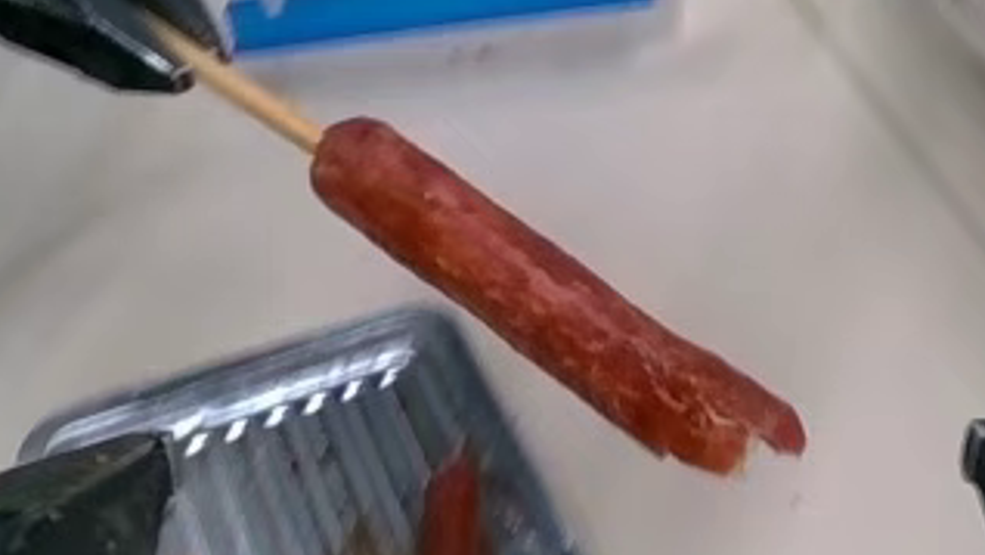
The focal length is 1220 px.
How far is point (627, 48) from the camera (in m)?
0.457
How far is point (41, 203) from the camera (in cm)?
42.7
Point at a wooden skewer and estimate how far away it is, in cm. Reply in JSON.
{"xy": [264, 103], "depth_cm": 24.3}
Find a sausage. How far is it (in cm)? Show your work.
Pixel: (648, 379)
Opposite edges: (320, 149), (748, 447)
Size in pixels = √((748 - 320)² + (447 - 149)²) = 522 px
Physical size ≈ 8.7 cm
Distance from the camera = focal length · physical size / size in pixels = 1220 · 8.7 / 522 = 20.3 cm
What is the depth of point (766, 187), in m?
0.414
